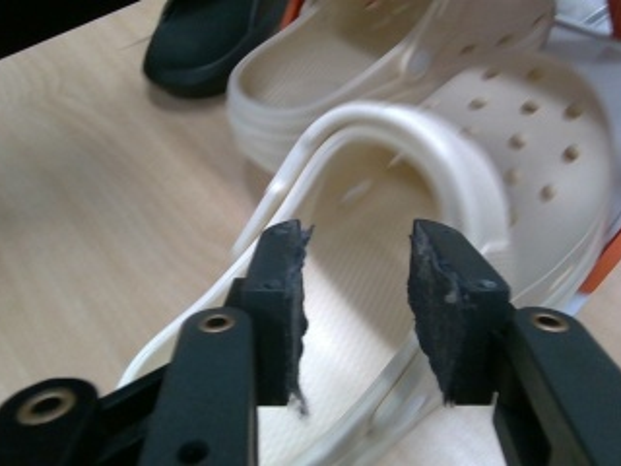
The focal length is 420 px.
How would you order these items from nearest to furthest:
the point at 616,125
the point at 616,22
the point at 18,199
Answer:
the point at 616,125
the point at 18,199
the point at 616,22

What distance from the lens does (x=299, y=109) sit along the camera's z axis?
0.690 ft

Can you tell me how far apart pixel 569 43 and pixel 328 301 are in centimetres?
28.0

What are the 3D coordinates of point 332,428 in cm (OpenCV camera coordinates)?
(1.0, 8.2, 17.8)

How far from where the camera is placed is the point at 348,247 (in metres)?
0.233

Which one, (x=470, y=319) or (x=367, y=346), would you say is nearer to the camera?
(x=470, y=319)

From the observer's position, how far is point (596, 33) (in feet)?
1.048

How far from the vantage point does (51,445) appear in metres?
0.052

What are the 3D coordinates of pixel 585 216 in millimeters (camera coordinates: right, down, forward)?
(120, -7, 180)

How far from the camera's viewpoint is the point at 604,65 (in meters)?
0.299

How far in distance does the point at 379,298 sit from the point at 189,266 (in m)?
0.108

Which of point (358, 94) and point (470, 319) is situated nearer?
point (470, 319)

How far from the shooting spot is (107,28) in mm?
407

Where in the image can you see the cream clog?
(457,166)

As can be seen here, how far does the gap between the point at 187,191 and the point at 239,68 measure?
0.279 ft

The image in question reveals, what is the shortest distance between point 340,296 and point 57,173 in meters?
0.218

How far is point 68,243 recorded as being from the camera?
259 millimetres

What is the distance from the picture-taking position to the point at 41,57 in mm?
386
